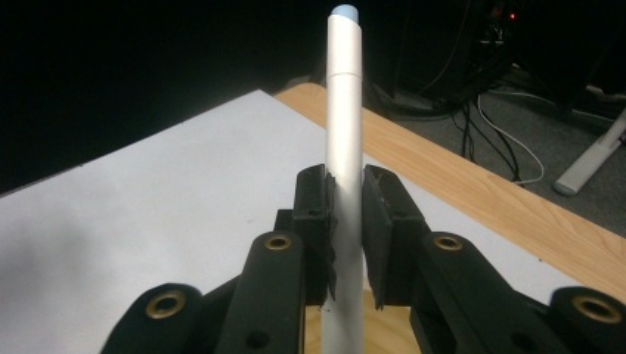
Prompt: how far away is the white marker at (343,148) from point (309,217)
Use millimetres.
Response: about 24 mm

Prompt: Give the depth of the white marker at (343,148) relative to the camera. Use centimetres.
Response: about 8.8 cm

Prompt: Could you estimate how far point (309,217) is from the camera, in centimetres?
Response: about 7.5 cm

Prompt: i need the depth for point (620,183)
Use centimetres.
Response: about 115.8 cm

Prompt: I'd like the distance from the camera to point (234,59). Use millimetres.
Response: about 614 mm

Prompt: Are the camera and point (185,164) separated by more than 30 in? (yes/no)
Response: no

